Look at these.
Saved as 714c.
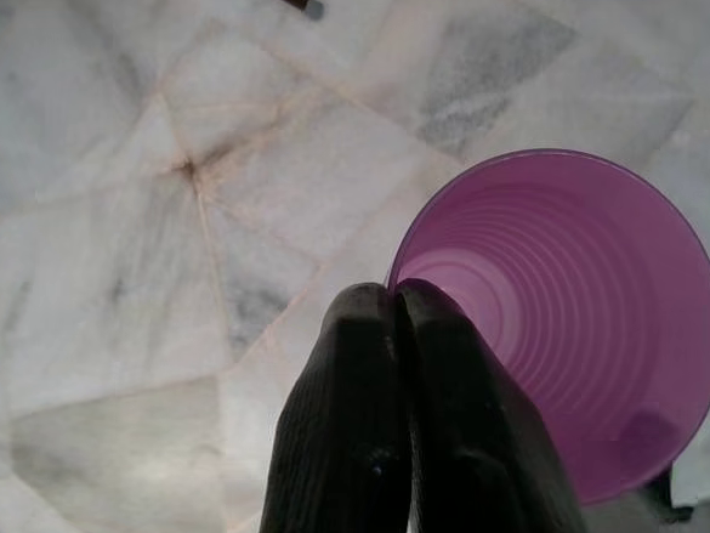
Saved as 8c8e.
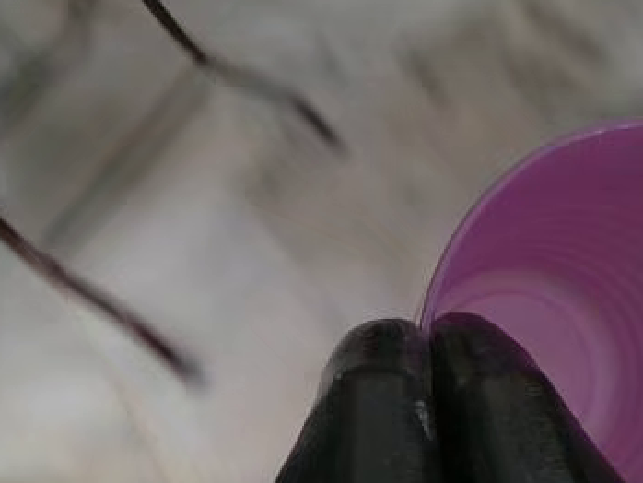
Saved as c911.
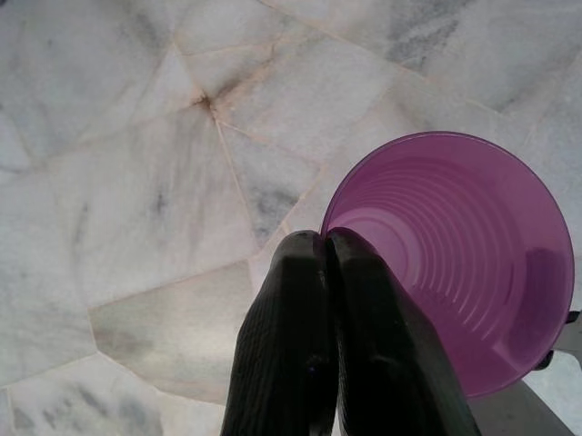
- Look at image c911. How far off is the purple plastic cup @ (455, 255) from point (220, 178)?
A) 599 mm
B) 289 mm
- A
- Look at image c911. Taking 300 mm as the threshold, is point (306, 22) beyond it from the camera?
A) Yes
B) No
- A
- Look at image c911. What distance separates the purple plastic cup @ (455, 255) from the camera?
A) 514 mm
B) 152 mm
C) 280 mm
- B
